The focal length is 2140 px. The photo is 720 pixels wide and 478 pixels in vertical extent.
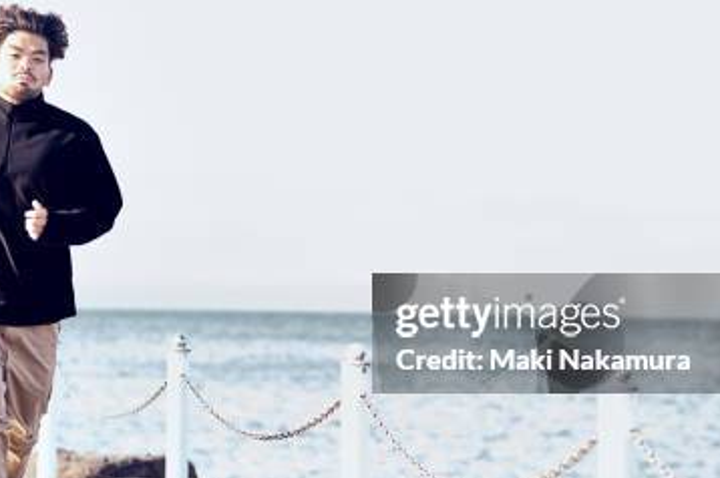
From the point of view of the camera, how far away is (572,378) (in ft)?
26.5

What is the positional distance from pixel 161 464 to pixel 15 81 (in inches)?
490

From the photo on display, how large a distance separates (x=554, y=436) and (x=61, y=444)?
11.7 metres

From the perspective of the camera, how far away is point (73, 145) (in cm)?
889

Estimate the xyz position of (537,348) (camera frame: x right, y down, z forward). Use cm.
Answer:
(66, 41, 805)

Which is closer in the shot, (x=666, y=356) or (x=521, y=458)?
(x=666, y=356)

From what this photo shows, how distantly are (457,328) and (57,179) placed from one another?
1.76m

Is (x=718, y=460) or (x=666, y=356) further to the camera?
(x=718, y=460)

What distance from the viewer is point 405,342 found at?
8778 mm

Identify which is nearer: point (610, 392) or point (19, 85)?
point (610, 392)

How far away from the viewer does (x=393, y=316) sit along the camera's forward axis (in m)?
8.82

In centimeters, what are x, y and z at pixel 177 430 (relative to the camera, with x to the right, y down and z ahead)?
(-96, 102, 1129)

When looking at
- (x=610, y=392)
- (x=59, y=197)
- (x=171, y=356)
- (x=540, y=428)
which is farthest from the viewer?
(x=540, y=428)

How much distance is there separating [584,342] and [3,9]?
9.10 ft

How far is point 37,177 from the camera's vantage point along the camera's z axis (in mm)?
8734

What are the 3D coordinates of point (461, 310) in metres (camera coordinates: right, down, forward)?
(0.40, 0.28, 8.50)

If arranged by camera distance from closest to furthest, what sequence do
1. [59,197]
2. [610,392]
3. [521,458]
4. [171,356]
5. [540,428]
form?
[610,392], [59,197], [171,356], [521,458], [540,428]

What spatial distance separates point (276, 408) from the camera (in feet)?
195

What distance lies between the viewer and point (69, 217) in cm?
867

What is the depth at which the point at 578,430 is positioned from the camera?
5376cm

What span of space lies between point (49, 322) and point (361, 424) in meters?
1.40

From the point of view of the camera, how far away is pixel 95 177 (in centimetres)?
894

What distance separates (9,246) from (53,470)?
4.96 m
